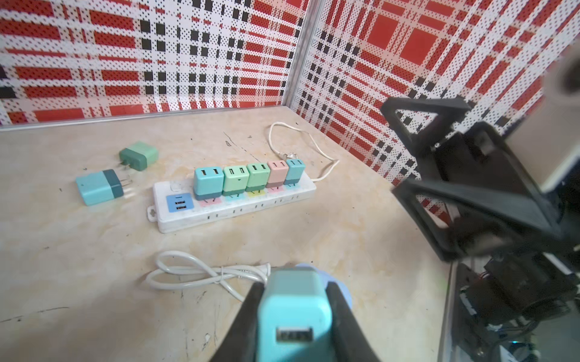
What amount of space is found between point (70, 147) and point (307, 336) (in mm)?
504

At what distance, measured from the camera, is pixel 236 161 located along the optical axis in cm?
48.1

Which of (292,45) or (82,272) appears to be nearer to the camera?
(82,272)

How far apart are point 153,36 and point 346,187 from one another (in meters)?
0.571

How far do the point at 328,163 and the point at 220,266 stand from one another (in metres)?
0.428

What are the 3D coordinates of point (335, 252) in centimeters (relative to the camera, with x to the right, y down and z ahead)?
(7.7, 12.9, 38.5)

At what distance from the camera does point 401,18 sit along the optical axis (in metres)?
0.580

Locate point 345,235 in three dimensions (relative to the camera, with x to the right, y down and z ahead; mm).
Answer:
(105, 110, 424)

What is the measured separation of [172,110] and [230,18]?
285mm

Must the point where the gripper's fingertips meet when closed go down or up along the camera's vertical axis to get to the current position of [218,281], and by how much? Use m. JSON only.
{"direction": "down", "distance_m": 0.075}

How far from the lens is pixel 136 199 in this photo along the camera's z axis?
0.328 m

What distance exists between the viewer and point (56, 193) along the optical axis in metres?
0.294

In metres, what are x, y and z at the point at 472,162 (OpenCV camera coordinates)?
(0.160, -0.014, 0.184)

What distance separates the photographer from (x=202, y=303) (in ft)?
0.843

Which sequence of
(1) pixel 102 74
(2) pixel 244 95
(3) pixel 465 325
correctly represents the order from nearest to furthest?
(3) pixel 465 325, (1) pixel 102 74, (2) pixel 244 95

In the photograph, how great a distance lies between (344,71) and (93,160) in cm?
71.8

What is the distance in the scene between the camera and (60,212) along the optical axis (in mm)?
278

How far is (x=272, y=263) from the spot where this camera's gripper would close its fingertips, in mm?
247

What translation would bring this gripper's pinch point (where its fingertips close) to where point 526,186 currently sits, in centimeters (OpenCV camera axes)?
(15.8, -4.6, 4.3)

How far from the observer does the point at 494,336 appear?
0.350 meters

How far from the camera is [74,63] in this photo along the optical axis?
15.69 inches

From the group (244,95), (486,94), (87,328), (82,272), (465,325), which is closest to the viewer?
(87,328)

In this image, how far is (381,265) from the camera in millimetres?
396

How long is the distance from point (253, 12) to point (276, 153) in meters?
0.391

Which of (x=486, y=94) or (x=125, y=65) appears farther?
(x=486, y=94)

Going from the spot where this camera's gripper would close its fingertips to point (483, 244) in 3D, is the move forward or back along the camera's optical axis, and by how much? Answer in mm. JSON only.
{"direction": "forward", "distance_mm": 47}

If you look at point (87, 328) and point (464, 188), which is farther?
point (87, 328)
